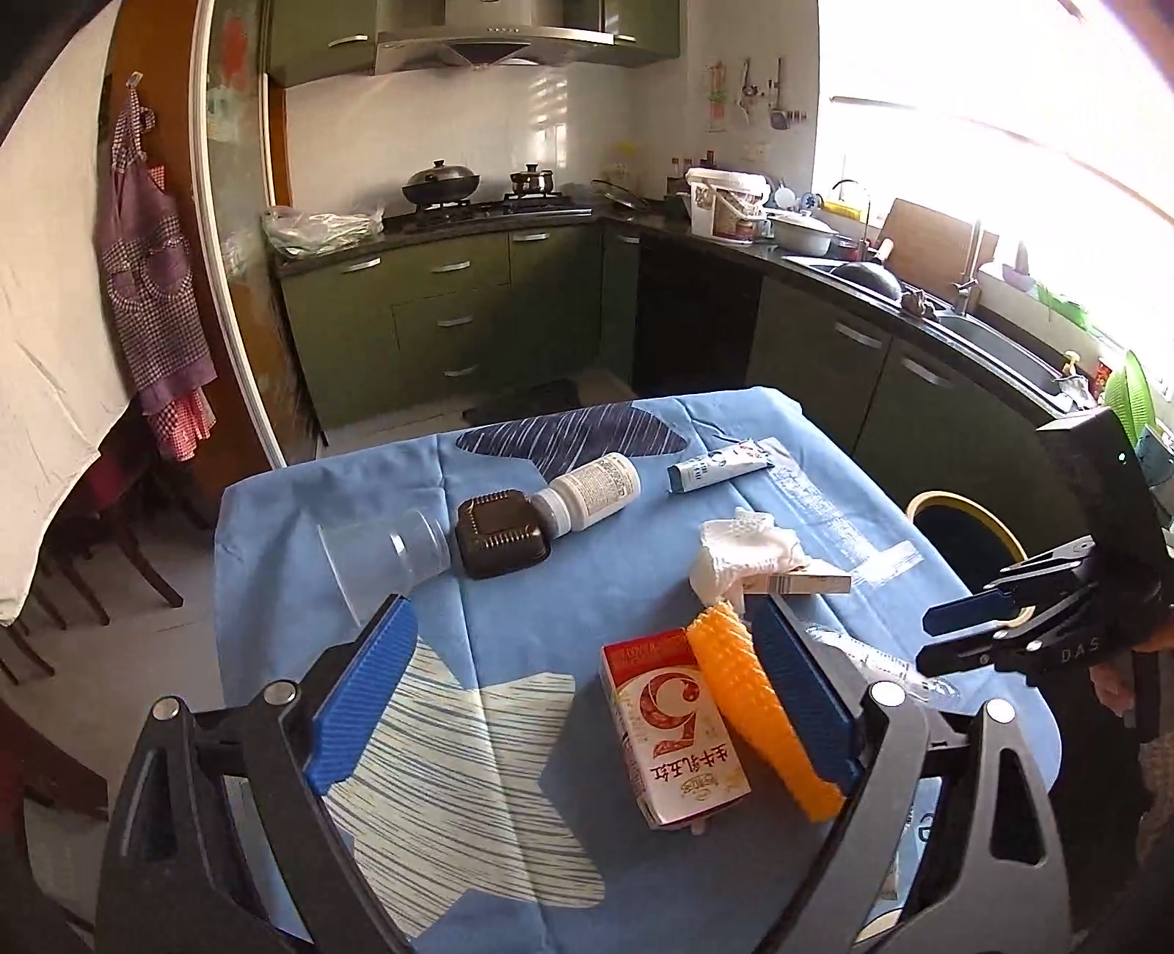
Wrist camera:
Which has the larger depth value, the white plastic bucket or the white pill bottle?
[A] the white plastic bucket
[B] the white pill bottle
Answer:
A
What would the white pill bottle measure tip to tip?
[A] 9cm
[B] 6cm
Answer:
A
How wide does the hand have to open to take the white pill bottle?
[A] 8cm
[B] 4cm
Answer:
B
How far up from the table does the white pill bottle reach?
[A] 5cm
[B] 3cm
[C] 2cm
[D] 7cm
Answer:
A
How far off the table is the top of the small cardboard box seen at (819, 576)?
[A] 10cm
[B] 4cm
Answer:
B
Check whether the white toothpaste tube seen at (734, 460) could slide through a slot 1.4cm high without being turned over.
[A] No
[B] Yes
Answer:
A
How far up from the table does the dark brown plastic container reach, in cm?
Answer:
3cm
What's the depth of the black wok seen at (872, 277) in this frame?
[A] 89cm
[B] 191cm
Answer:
A
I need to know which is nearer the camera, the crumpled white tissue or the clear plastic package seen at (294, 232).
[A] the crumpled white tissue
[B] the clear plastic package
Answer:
A
